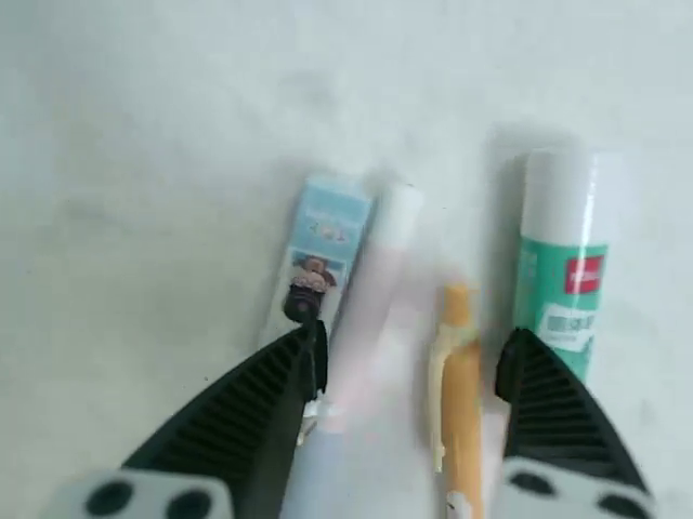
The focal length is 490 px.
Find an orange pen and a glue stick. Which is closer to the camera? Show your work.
Orange pen: pixel (459, 367), depth ≈ 13.0 cm
Glue stick: pixel (559, 248), depth ≈ 10.9 cm
Depths: 10.9 < 13.0
Closer to the camera: glue stick
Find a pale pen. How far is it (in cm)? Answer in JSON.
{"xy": [367, 293], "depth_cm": 12.4}
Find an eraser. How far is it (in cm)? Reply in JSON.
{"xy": [331, 233], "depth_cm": 11.4}
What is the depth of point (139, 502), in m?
0.07
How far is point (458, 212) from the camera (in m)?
0.12
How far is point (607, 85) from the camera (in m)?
0.11
